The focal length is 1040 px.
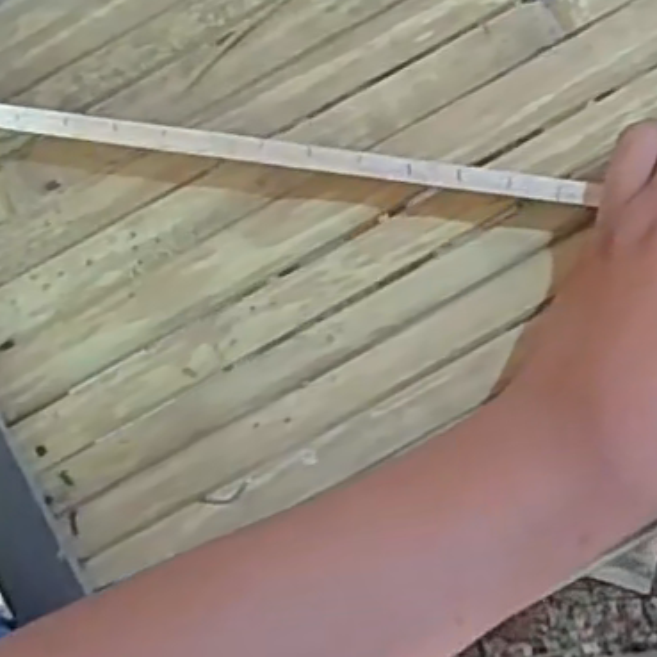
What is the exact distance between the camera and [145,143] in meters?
0.376

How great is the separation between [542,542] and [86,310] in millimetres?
188

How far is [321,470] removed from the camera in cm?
38.8

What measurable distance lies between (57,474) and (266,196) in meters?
0.126

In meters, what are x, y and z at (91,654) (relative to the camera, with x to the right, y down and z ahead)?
(-0.062, 0.085, 0.292)

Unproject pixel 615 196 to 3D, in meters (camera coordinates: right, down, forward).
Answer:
(0.098, -0.045, 0.345)

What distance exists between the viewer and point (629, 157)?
0.341 m

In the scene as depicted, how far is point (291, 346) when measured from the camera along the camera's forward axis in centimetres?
38.4

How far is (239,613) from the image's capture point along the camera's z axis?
301mm

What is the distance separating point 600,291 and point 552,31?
10.7cm

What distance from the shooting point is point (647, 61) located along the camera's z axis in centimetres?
37.0

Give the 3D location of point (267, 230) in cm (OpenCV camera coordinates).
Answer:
(-2.2, -3.8, 39.2)

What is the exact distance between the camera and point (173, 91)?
15.26 inches

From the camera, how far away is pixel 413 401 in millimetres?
385

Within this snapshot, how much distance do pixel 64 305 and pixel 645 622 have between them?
52.0cm

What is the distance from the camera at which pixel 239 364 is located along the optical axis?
1.273 feet
